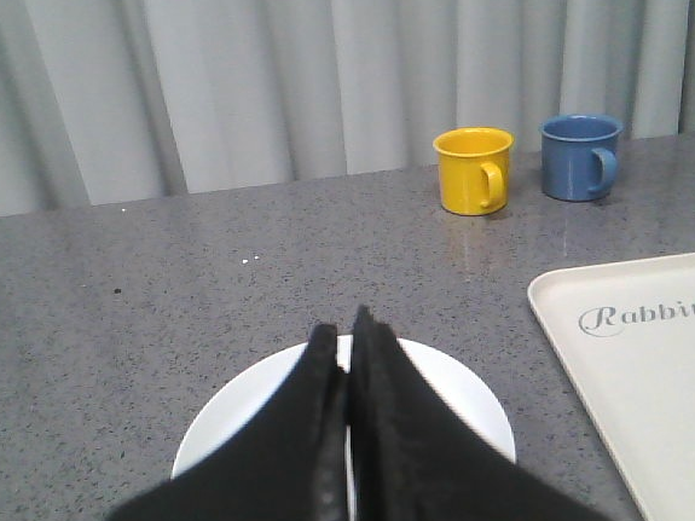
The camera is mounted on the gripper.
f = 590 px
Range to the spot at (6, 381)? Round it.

46 centimeters

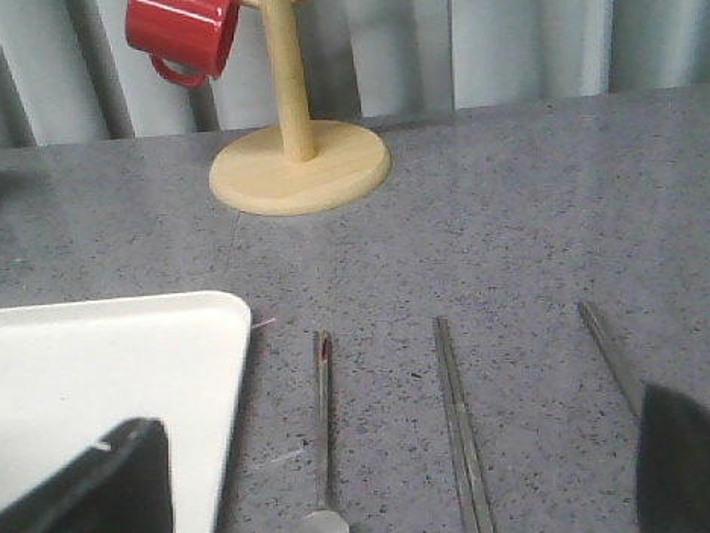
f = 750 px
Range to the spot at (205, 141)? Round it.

69 centimeters

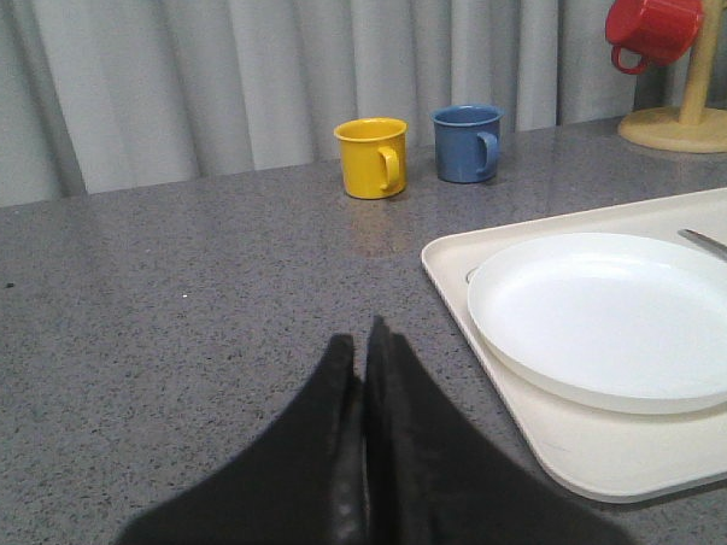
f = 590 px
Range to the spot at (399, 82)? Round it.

73 centimeters

